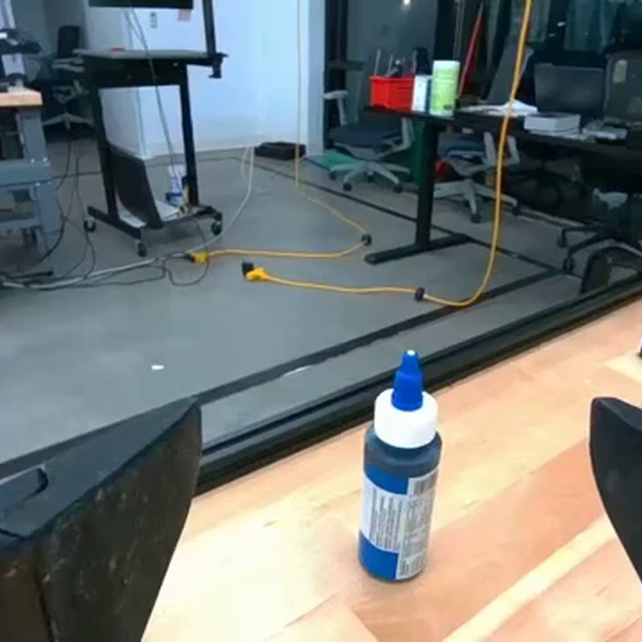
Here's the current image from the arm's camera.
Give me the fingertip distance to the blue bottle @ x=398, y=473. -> Looks like 5.7 in.
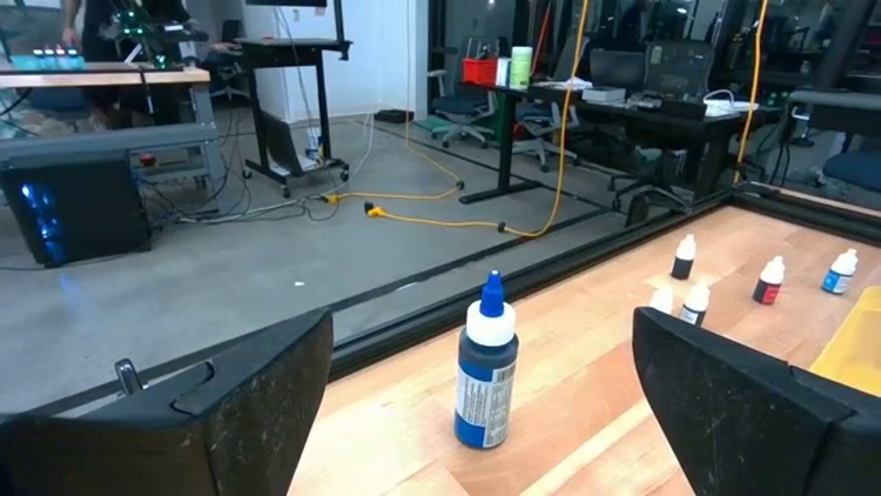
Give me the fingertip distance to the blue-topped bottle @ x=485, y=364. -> Looks like 5.7 in.
